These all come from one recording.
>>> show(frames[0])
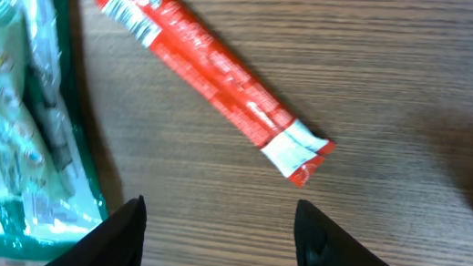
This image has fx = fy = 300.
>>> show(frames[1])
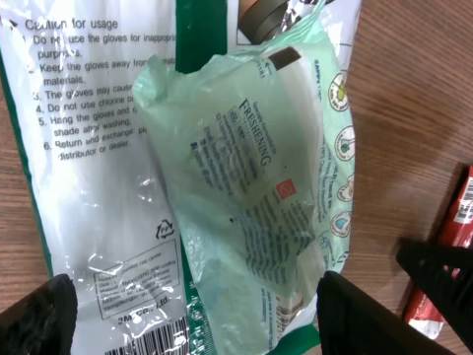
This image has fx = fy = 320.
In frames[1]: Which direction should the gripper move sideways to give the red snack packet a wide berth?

left

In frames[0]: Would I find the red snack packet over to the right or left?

left

